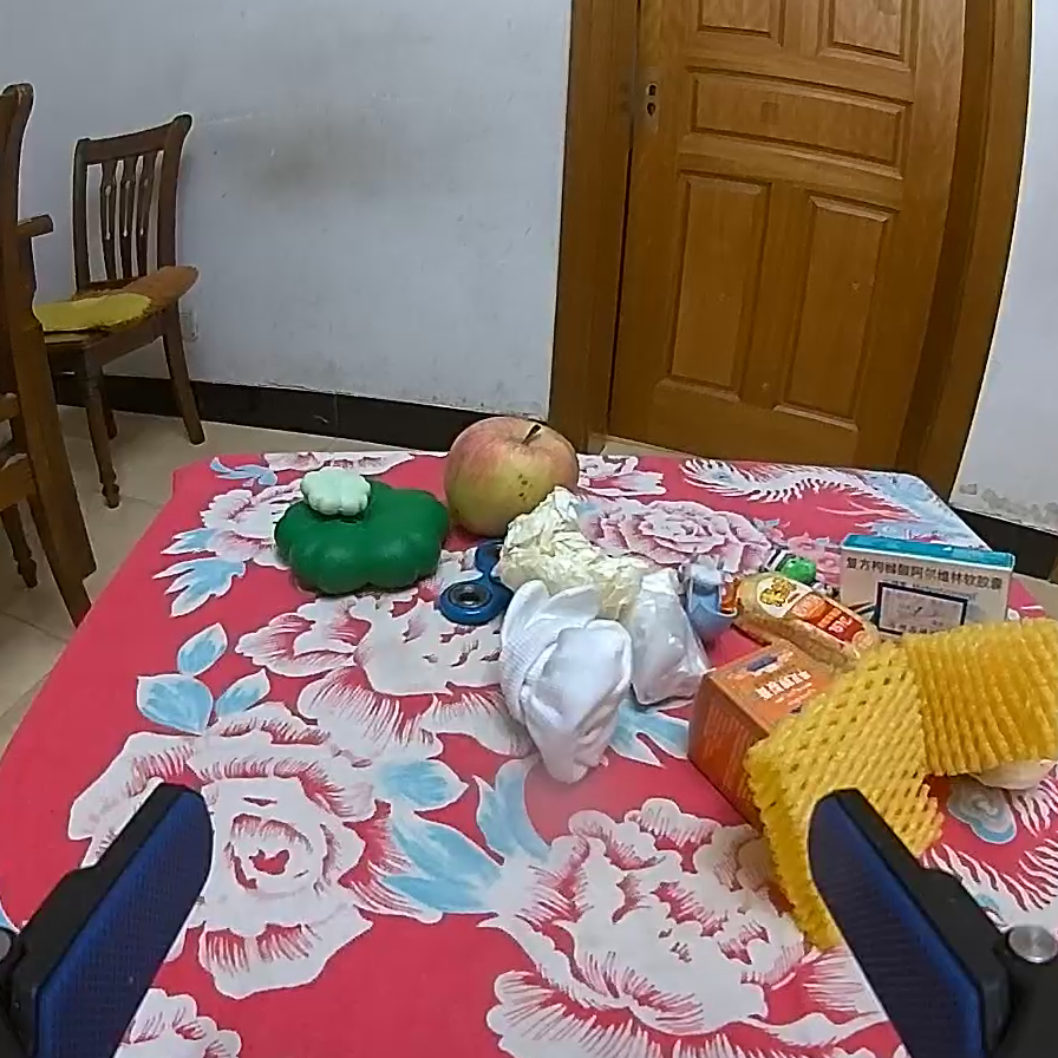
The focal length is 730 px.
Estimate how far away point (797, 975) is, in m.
0.20
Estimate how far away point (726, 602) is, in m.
0.34
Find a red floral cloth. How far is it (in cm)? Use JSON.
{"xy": [406, 926], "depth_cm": 21.4}
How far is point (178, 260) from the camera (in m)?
1.75
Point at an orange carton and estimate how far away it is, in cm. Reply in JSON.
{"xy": [761, 707], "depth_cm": 24.1}
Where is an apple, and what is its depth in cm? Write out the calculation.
Position in the image: (513, 477)
Edges: (447, 506), (557, 432)
Size in pixels = √((557 - 447)² + (506 - 432)²) = 133 px
Real size ≈ 7.3 cm
Distance = focal length × real size / size in pixels = 730 × 7.3 / 133 = 40.1 cm
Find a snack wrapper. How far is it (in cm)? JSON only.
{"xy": [796, 613], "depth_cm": 32.7}
